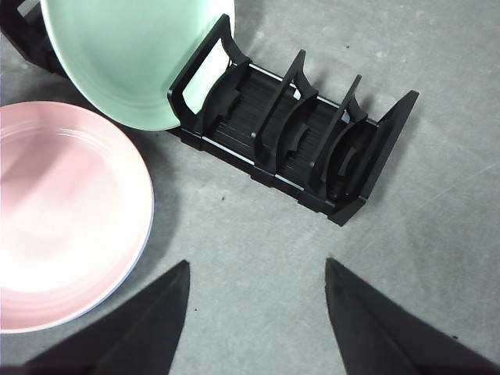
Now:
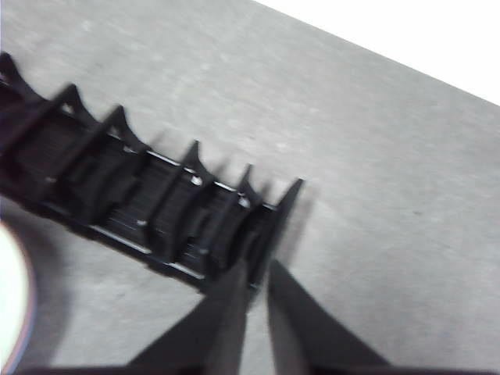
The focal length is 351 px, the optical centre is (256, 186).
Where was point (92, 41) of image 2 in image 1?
out of view
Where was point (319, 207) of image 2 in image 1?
[420, 123]
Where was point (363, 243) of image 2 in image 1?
[465, 162]
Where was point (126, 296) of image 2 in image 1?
[228, 199]
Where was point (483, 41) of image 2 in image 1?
out of view
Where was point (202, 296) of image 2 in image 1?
[295, 204]
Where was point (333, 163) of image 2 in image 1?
[438, 74]
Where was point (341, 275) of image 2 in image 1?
[436, 193]
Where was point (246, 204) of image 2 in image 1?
[346, 119]
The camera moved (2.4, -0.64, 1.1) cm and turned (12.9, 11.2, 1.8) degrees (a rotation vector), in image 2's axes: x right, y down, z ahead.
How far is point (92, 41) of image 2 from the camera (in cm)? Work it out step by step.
In image 1: out of view, so can't triangulate
Estimated depth ~ 49.2 cm
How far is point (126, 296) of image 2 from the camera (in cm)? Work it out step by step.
In image 1: (228, 199)
Lens distortion: small
Without the rotation = (228, 199) rotated by (-12.9, -11.2, -1.8) degrees = (156, 285)
Disparity in x = 156 - 126 = 30 px
Pixels from centre = 156 - 256 = -100 px
Depth = (focal length * move right - pixels from centre * move ahead) / disparity = (351 * 2.4 - (-100) * 1.1) / 30 = (842.4 - (-110)) / 30 = 952.4 / 30 = 31.7 cm
